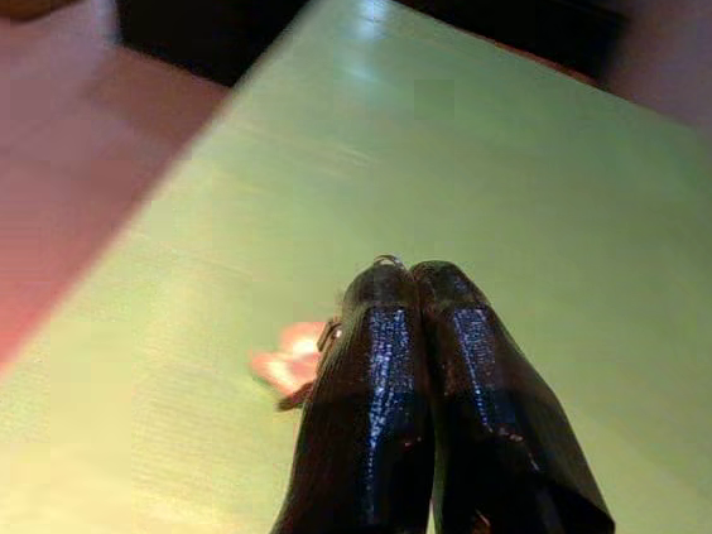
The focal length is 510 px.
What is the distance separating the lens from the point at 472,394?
62mm

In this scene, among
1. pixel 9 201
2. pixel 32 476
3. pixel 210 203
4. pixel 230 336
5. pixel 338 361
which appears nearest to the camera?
pixel 338 361

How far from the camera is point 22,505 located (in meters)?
0.172

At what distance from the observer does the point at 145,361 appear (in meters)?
0.214

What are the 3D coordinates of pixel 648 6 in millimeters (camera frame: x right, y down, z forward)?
(453, -403, 759)

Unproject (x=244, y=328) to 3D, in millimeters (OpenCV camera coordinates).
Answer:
(-51, 28, 237)

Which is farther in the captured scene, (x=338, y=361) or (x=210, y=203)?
(x=210, y=203)

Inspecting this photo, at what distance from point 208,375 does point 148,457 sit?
0.127 feet

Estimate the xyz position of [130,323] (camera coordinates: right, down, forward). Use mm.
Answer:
(-97, 24, 223)

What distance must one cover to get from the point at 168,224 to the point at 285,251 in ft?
0.202

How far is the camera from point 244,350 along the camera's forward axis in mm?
229

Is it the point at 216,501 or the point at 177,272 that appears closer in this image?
the point at 216,501

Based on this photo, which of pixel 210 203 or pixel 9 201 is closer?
pixel 210 203

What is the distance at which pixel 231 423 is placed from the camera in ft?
0.677

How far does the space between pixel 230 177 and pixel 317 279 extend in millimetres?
86

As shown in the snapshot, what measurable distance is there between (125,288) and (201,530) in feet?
0.361

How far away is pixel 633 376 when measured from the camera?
283 millimetres

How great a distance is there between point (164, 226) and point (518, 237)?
0.219 m

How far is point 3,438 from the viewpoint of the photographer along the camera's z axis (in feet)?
0.600

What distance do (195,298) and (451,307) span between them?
189 mm

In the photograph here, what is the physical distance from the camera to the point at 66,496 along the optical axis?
17.7 centimetres

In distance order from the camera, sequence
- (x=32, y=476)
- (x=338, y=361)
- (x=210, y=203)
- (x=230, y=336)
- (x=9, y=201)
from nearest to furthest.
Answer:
(x=338, y=361) → (x=32, y=476) → (x=230, y=336) → (x=210, y=203) → (x=9, y=201)

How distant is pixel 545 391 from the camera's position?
0.215ft
